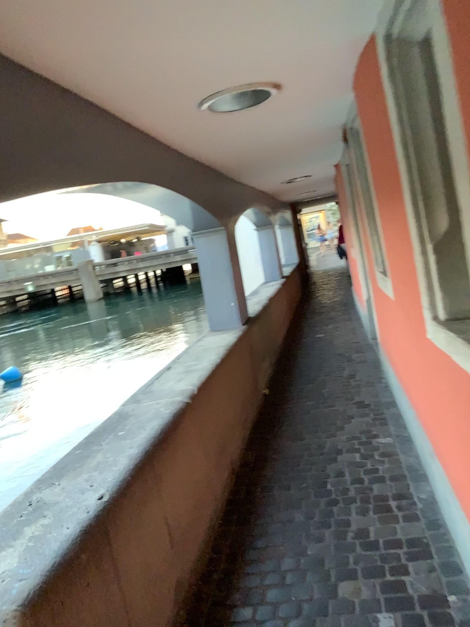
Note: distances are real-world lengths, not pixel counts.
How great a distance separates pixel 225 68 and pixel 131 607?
1.90 m

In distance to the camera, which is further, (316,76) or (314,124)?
(314,124)

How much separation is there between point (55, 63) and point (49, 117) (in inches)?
6.4

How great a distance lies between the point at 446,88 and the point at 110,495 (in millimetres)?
1546

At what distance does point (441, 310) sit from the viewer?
1.93 meters

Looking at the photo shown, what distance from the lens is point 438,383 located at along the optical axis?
7.07 feet

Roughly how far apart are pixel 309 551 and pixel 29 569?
1349 millimetres

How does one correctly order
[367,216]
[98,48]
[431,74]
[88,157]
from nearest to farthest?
[98,48], [431,74], [88,157], [367,216]

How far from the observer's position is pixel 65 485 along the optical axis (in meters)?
1.87

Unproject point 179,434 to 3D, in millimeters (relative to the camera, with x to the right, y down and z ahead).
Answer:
(-247, 541, 2423)

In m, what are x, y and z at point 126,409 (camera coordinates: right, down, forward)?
(-0.53, 0.47, 2.64)

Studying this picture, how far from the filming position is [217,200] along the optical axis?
418 cm

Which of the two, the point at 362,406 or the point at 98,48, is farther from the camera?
the point at 362,406

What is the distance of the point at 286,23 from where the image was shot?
68.5 inches

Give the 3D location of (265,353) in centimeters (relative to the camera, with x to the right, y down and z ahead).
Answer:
(28, 36, 494)

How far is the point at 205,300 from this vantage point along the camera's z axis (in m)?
4.67

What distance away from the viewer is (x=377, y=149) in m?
2.49

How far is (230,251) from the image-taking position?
4632 mm

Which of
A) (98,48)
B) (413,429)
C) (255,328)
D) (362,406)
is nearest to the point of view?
(98,48)

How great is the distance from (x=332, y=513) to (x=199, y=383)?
3.11ft

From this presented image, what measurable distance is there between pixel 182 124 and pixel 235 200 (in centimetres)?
210

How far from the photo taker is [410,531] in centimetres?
236

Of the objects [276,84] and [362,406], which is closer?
[276,84]
